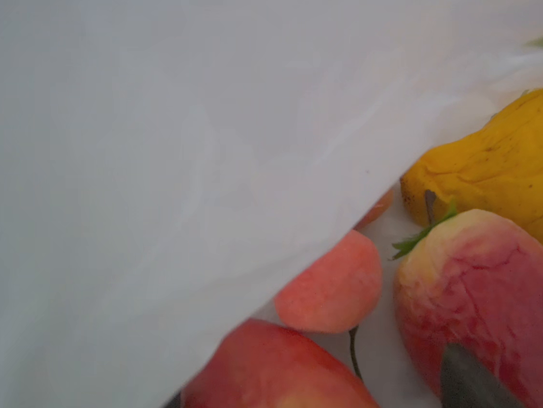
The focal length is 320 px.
Guess how far the spot at pixel <10, 137> is from the lens. Answer in millimeters. Roughly is fine.
183 mm.
Is the spot at pixel <485, 193> more in the foreground than the spot at pixel <442, 360>? Write 1 for yes and 0 for no.
0
Work out how far the spot at pixel <524, 233> is from the camera's viewpoint. Answer in millimeters. Roughly is fine.
102 mm.
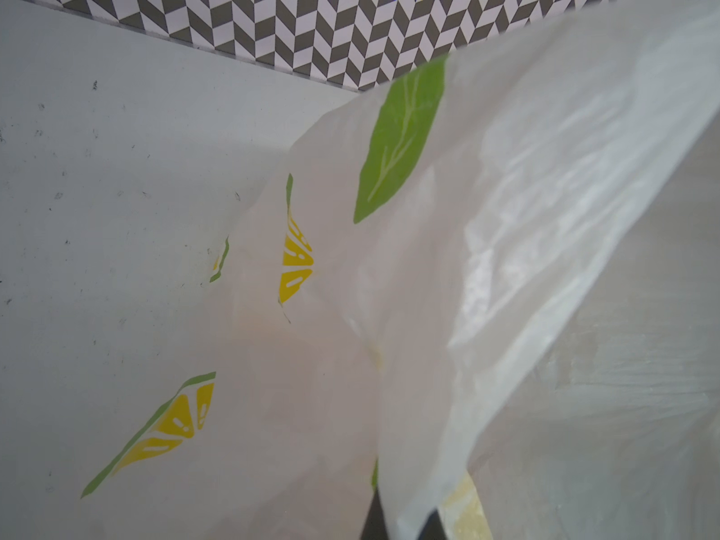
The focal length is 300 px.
Guess how far the spot at pixel <418, 138> is from the lens. Answer in millimeters. Roughly is fine.
66 mm.
Is the spot at pixel <397, 57> more in the foreground than the spot at pixel <119, 162>? Write 1 for yes and 0 for no.
0
Work out how far the spot at pixel <74, 406> is from the camera's viewpoint. Answer in millimeters. Roughly is fine.
208 mm.
